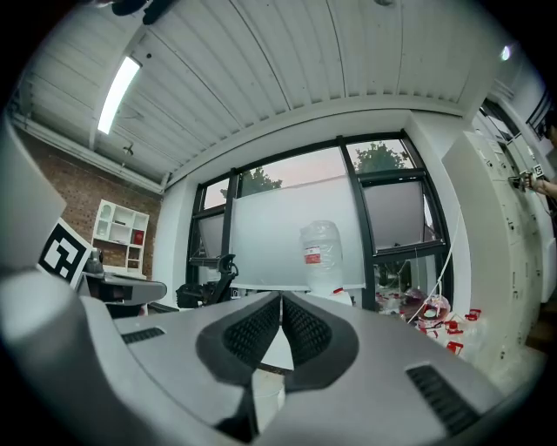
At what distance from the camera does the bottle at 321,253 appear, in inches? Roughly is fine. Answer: 29 inches.
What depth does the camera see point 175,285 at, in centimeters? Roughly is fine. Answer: 168 centimeters.
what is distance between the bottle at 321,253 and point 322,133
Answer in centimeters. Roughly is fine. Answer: 154 centimeters.
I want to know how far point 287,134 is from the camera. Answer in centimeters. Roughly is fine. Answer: 148 centimeters.
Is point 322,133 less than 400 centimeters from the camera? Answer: Yes.
